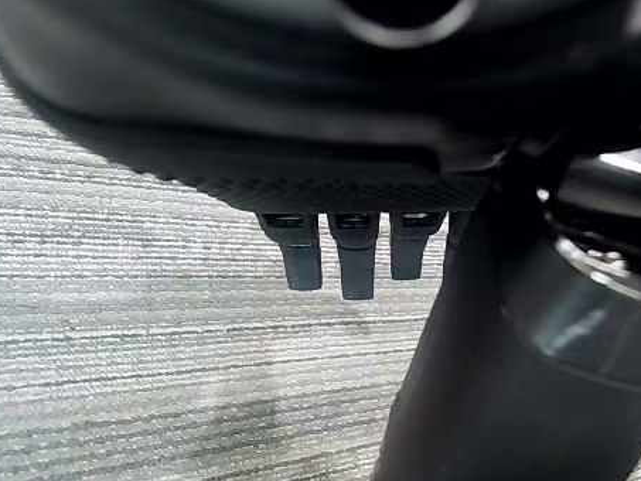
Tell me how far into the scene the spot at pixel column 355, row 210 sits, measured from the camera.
about 91 mm
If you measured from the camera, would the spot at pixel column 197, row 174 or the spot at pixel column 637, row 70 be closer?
the spot at pixel column 637, row 70
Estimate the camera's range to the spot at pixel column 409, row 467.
about 68 mm
